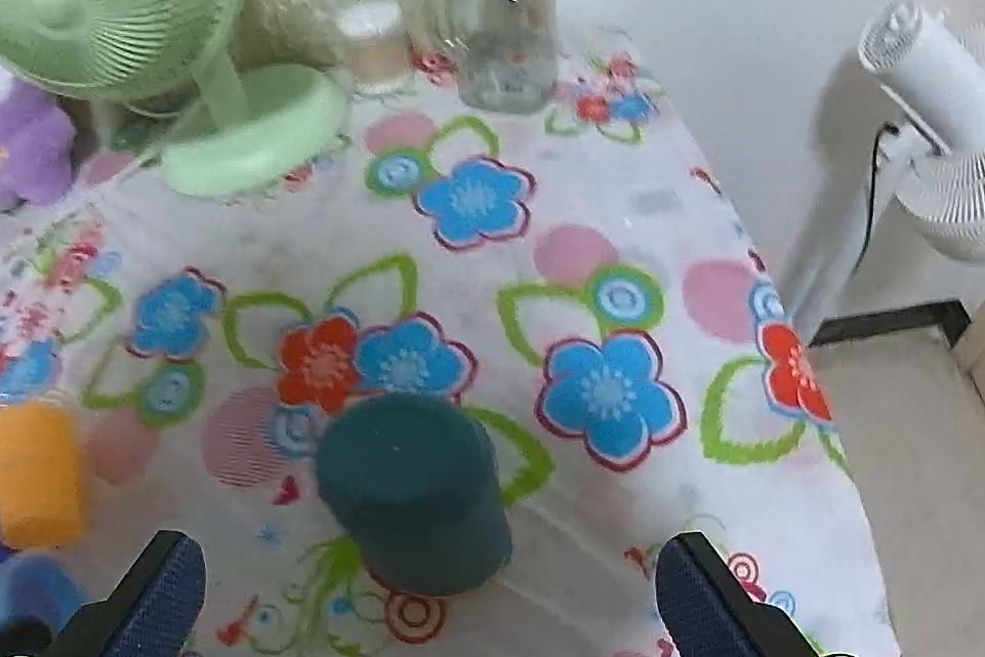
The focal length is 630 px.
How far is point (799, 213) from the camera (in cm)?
78.8
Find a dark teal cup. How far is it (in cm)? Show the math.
Position in the image: (408, 474)
Edges: (332, 512), (497, 479)
Size in the image = √((497 - 332)² + (512 - 479)²) = 168 px
True size ≈ 5.8 cm
Distance = focal length × true size / size in the image = 630 × 5.8 / 168 = 21.8 cm
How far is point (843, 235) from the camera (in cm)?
63.1
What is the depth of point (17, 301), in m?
0.464
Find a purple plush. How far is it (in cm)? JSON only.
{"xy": [14, 131], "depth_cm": 47.2}
